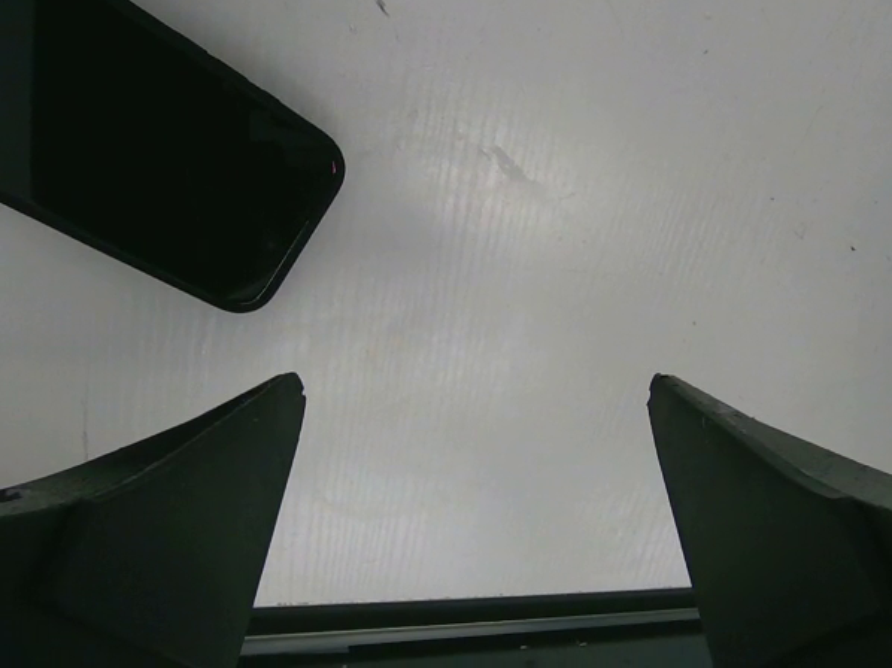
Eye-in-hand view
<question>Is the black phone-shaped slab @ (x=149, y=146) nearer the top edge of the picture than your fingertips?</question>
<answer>yep</answer>
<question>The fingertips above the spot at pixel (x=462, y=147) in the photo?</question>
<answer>nope</answer>
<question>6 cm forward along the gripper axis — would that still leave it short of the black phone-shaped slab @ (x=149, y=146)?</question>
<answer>yep</answer>
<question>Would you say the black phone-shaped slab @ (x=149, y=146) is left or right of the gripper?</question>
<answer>left</answer>
